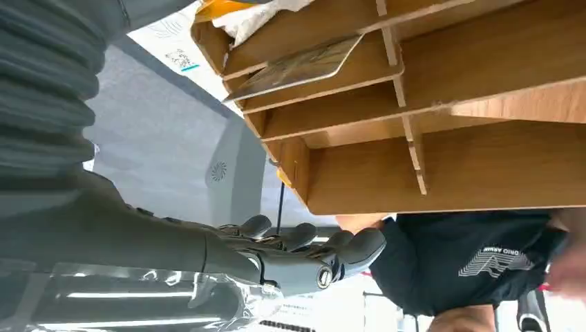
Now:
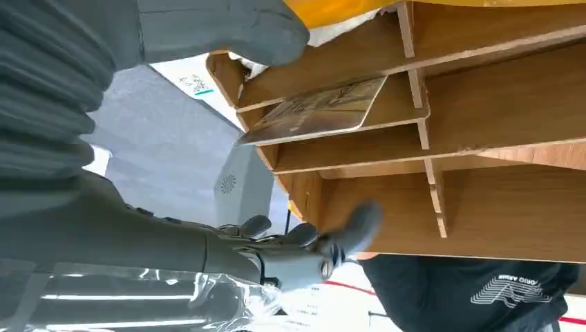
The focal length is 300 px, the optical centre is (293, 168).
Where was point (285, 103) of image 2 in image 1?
[268, 67]
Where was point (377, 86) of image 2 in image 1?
[353, 43]
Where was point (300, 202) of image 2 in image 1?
[289, 170]
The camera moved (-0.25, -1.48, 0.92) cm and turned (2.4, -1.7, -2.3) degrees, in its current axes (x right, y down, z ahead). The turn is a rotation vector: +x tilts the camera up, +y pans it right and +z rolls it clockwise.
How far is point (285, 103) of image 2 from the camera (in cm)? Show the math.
Match in image 1: (268, 67)
Lens distortion: small
Without the rotation = (268, 67) rotated by (-2.4, 1.7, 2.3) degrees = (281, 80)
Shift in y = 80 - 103 = -23 px
Pixels from centre = 80 - 168 = -88 px
Depth = (focal length × move down - pixels from centre × move ahead) / shift = (300 × (-1.48) - (-88) × 0.92) / (-23) = (-444 - (-80.96)) / (-23) = -363.04 / (-23) = 15.8 cm
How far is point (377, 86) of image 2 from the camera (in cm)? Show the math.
Match in image 1: (353, 43)
Lens distortion: small
Without the rotation = (353, 43) rotated by (-2.4, 1.7, 2.3) degrees = (366, 59)
Shift in y = 59 - 86 = -27 px
Pixels from centre = 59 - 168 = -109 px
Depth = (focal length × move down - pixels from centre × move ahead) / shift = (300 × (-1.48) - (-109) × 0.92) / (-27) = (-444 - (-100.28)) / (-27) = -343.72 / (-27) = 12.7 cm
